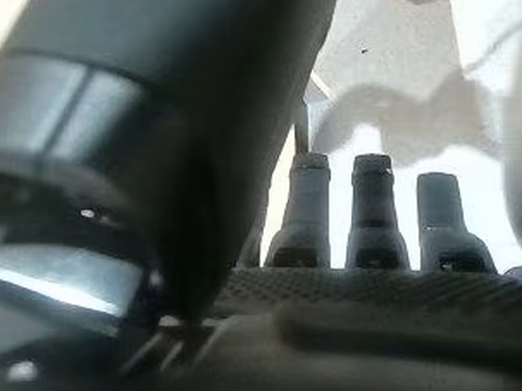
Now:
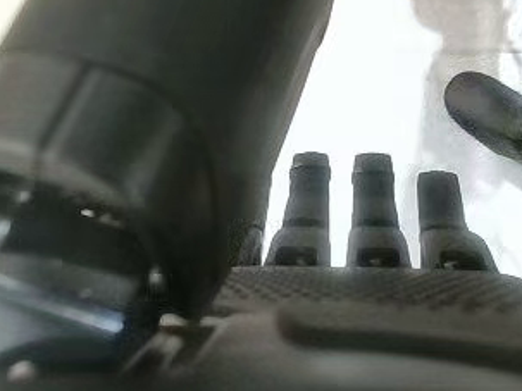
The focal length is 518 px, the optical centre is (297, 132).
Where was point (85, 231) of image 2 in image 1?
on the gripper
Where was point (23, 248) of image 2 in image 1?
on the gripper
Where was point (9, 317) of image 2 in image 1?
on the gripper
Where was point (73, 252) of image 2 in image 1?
on the gripper
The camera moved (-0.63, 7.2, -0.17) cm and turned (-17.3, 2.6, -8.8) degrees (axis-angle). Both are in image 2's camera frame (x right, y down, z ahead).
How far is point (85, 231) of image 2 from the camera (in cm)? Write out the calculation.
Same point in image 1: it moves with the camera, so can't triangulate
Estimated depth ≈ 5.3 cm
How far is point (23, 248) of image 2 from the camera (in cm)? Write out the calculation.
Same point in image 1: it moves with the camera, so can't triangulate
Estimated depth ≈ 5.4 cm
